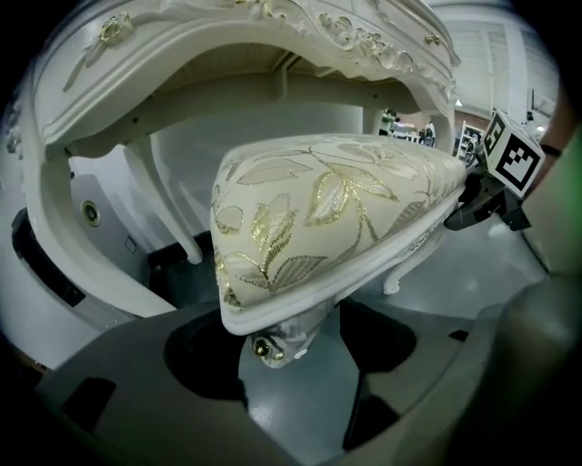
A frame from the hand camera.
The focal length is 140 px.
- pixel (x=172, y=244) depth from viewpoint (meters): 0.504
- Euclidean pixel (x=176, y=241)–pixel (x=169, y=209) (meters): 0.214
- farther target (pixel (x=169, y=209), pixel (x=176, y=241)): pixel (x=176, y=241)
